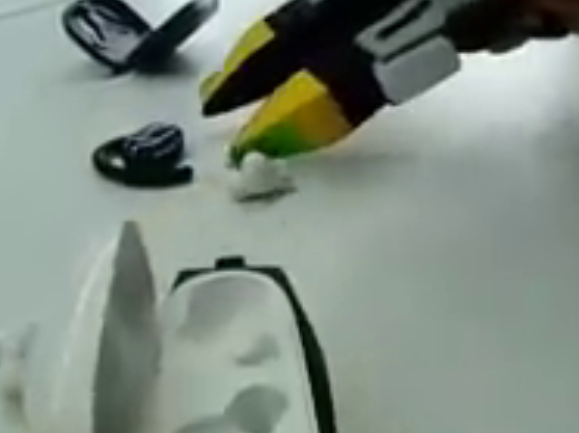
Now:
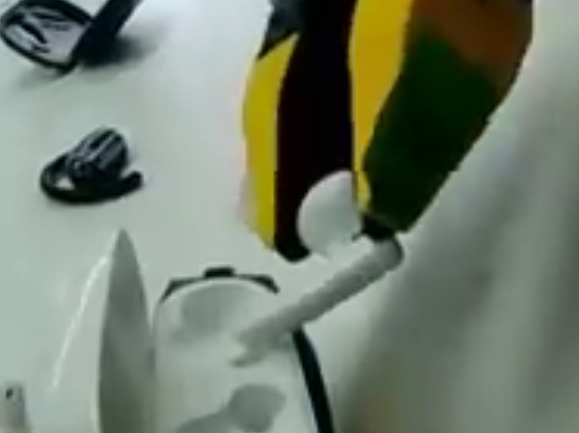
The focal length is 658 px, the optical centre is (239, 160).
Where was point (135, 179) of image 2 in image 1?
[186, 172]
